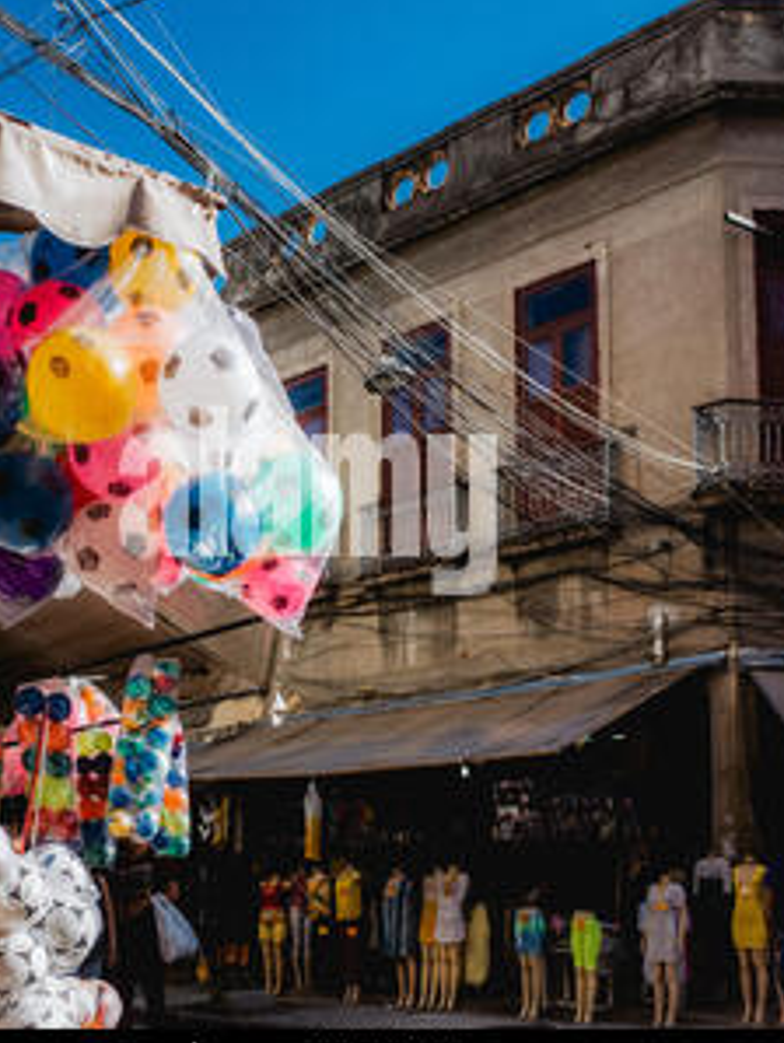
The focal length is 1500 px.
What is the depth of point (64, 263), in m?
4.574
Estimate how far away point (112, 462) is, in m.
4.383
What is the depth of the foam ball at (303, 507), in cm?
471.1
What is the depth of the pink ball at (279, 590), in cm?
489.1
